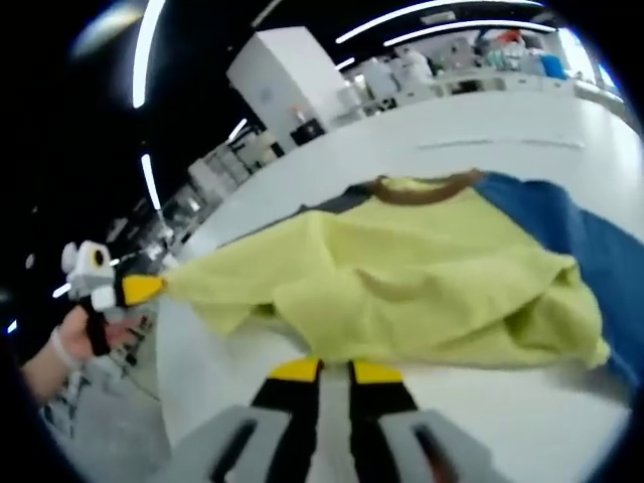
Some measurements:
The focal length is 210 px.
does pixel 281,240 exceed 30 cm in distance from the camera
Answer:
Nope.
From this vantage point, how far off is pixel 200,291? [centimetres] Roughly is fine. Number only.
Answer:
17
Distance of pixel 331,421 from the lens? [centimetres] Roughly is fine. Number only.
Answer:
10
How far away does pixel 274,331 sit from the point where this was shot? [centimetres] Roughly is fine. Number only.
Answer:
18
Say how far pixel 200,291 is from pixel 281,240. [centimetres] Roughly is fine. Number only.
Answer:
9
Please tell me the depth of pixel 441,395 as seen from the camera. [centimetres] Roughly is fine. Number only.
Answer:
8
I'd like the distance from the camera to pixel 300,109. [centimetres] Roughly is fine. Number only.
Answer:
220
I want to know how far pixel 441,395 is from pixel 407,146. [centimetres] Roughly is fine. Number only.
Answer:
37
